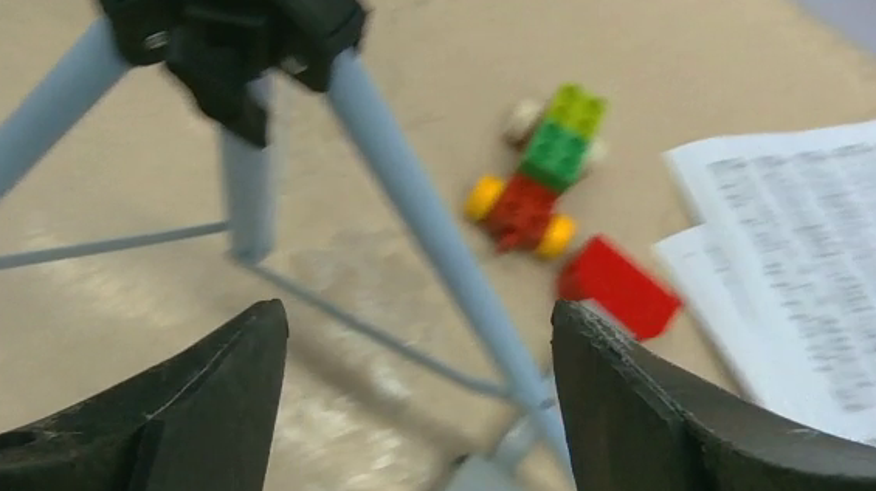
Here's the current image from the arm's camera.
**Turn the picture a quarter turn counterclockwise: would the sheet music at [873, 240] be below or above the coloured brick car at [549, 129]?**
Above.

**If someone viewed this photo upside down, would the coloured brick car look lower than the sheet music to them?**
Yes.

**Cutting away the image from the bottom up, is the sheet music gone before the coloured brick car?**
Yes.

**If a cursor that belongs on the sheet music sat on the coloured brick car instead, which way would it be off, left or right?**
Left.

